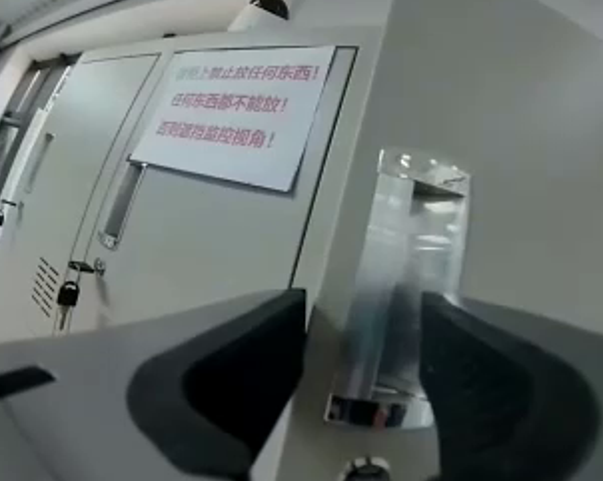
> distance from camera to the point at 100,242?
about 333 mm
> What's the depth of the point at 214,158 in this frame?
about 282 mm
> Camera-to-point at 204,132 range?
about 295 mm
